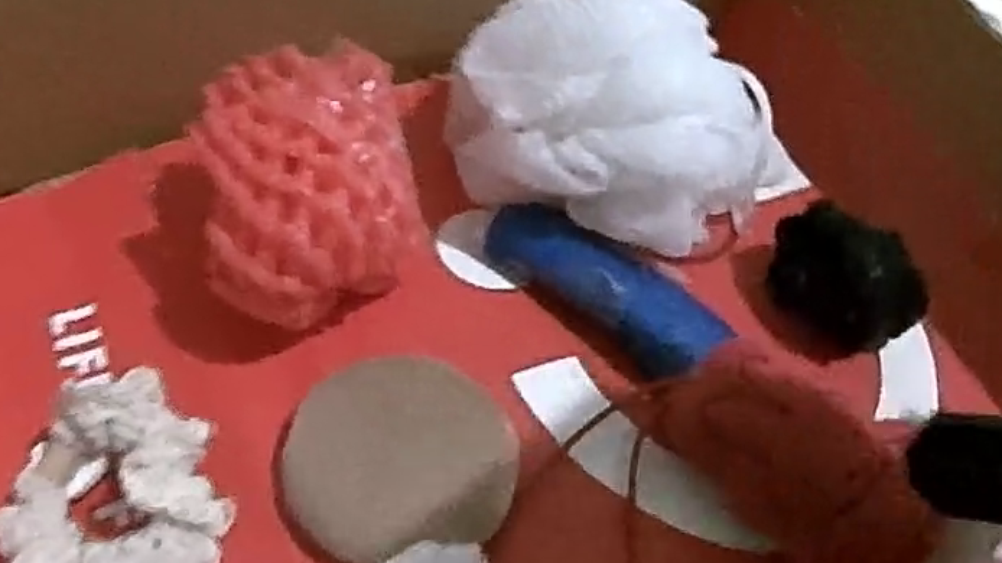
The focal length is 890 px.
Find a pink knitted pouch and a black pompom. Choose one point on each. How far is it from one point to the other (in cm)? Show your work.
Pink knitted pouch: at (302, 179), depth ≈ 19.5 cm
Black pompom: at (843, 273), depth ≈ 22.1 cm
Difference across the image ≈ 14.1 cm
Depth difference = 22.1 - 19.5 = 2.6 cm
Total distance = √(difference across the image² + depth difference²) = √(14.1² + 2.6²) = 14.3 cm
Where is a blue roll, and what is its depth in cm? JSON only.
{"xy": [620, 287], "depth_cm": 22.4}
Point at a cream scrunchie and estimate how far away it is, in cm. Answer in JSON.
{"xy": [107, 504], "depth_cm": 19.5}
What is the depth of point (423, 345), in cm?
22.8
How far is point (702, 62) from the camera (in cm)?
21.4
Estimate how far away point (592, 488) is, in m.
0.209
